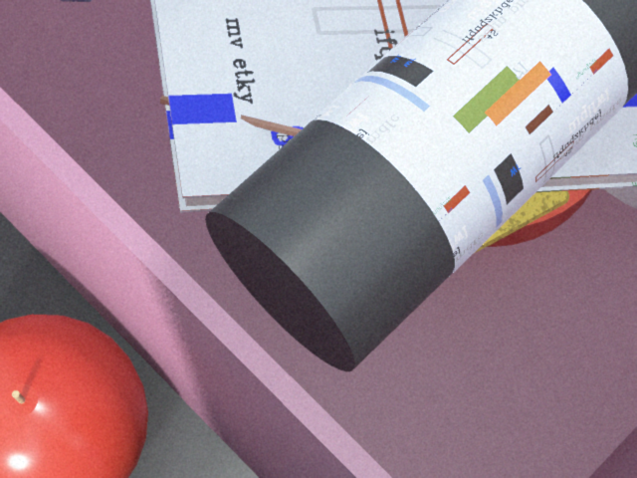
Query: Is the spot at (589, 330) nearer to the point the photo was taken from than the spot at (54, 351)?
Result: Nope
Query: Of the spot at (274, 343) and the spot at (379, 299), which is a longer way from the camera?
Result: It's the spot at (274, 343).
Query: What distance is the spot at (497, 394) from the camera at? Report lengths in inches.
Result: Roughly 20.5 inches from the viewpoint.
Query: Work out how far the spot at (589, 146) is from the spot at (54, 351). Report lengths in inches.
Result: About 7.9 inches apart.
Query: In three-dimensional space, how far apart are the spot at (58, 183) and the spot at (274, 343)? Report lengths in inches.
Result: It comes to 8.4 inches.
